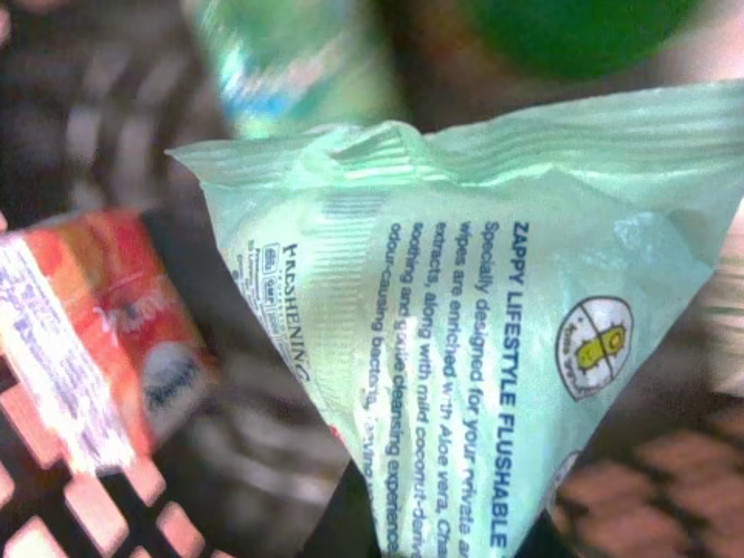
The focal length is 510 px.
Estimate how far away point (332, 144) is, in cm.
10.4
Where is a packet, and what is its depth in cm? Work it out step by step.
Position in the image: (110, 361)
Edges: (37, 226), (154, 446)
Apparent size = sqrt((154 - 37)^2 + (446 - 226)^2) = 249 px
Actual size ≈ 7.3 cm
Distance = focal length * actual size / apparent size = 510 * 7.3 / 249 = 15.0 cm
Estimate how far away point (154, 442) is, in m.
0.156
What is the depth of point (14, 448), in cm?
14.7
